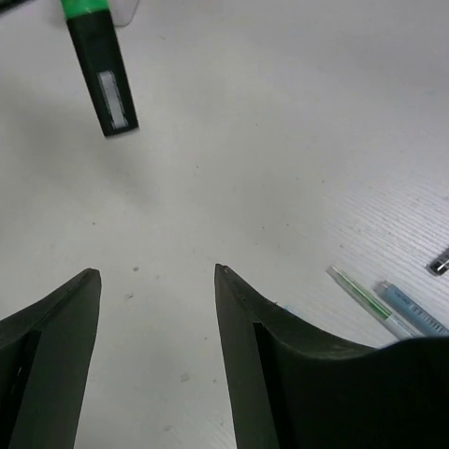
Question: If the end effector travels 10 centimeters straight along where it's pointed, does it stop short of the green-capped black marker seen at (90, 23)? (yes/no)
Answer: yes

Question: Which way should I jog the tool to line it up with the teal-blue pen, left or right?
Answer: right

Question: Depth to the teal-blue pen, please. No need to be exact.
Answer: ~27 centimeters

Question: In which lateral direction, left or right, does the green-capped black marker sit relative to the gripper?
Answer: left

